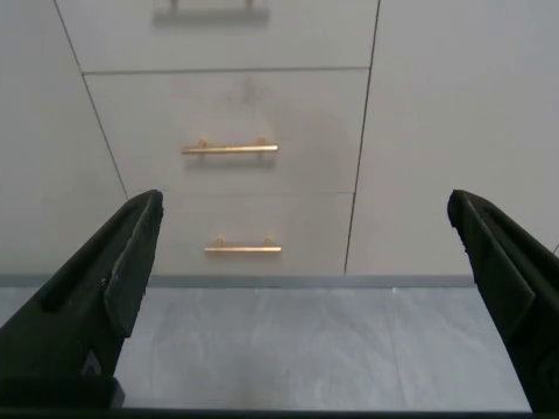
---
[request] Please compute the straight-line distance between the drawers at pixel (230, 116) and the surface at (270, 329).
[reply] about 48.4 cm
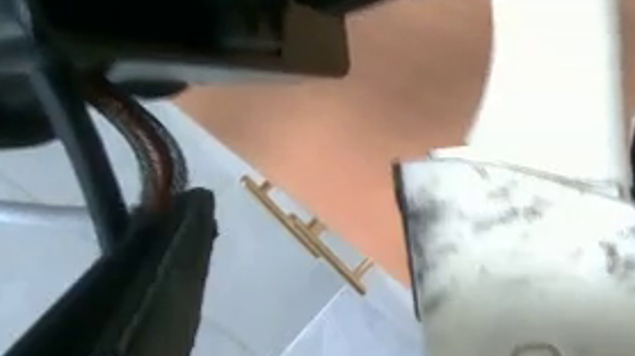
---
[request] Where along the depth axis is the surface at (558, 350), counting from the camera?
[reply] about 12.8 cm
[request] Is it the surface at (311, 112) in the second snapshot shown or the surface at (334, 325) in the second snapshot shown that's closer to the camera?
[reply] the surface at (311, 112) in the second snapshot shown
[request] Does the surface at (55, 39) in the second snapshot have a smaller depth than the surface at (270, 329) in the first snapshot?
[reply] yes
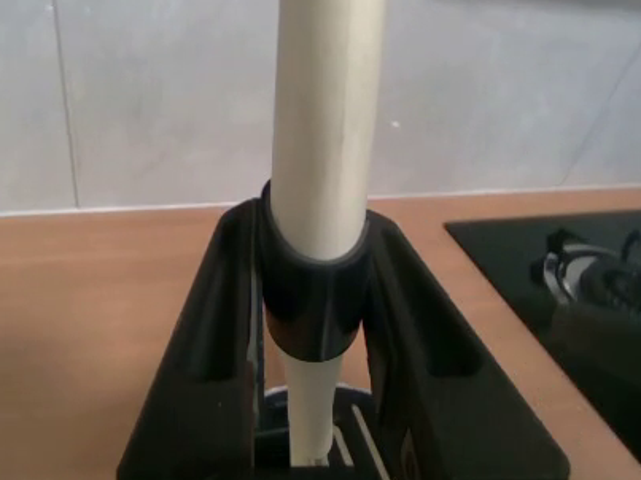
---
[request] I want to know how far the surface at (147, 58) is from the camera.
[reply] about 57.2 cm
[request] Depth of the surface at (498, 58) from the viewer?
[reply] about 75.0 cm
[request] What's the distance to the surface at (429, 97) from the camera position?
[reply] about 75.4 cm
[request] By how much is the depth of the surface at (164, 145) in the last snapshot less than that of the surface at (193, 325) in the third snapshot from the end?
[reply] 21.3 cm
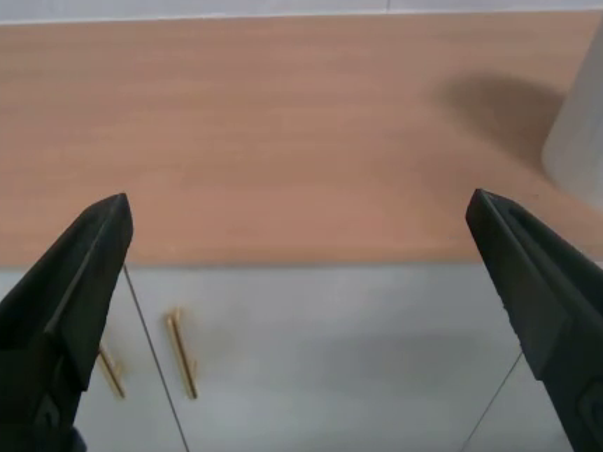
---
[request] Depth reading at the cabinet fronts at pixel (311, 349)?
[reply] about 48.3 cm
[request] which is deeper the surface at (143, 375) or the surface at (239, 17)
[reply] the surface at (239, 17)
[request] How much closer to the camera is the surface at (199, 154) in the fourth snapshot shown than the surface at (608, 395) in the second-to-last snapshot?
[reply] 8.1 cm
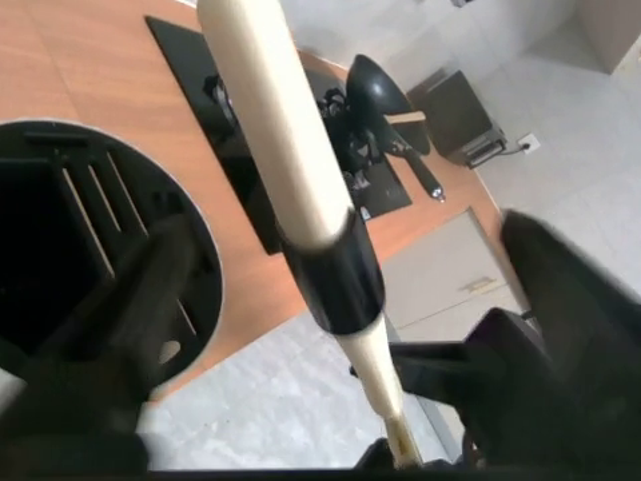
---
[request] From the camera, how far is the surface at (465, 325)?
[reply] about 234.6 cm
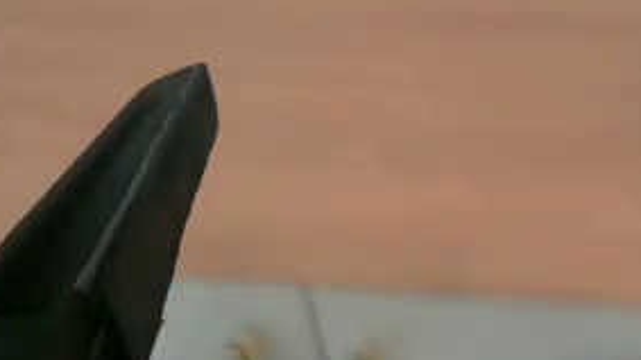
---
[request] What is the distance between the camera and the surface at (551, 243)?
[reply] about 40.5 cm
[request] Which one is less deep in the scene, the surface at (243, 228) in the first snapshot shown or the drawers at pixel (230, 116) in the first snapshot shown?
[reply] the drawers at pixel (230, 116) in the first snapshot shown
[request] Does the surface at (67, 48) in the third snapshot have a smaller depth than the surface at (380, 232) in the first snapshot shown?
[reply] yes
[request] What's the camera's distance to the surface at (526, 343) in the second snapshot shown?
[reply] about 12.9 cm
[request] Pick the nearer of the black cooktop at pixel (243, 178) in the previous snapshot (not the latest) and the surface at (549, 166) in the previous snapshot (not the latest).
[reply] the black cooktop at pixel (243, 178) in the previous snapshot (not the latest)
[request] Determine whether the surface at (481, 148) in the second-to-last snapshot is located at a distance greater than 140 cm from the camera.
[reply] yes
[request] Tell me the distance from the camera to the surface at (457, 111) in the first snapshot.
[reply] about 60.9 cm
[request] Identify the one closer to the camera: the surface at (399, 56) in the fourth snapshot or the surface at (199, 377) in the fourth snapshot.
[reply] the surface at (199, 377) in the fourth snapshot
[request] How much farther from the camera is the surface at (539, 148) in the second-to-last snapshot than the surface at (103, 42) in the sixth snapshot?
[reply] 154.0 cm
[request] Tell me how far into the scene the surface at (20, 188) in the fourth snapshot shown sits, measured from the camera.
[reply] about 41.6 cm
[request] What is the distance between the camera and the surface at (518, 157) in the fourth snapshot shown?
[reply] about 47.6 cm
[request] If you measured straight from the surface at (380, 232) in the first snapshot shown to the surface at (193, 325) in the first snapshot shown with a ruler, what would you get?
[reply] about 46.2 cm
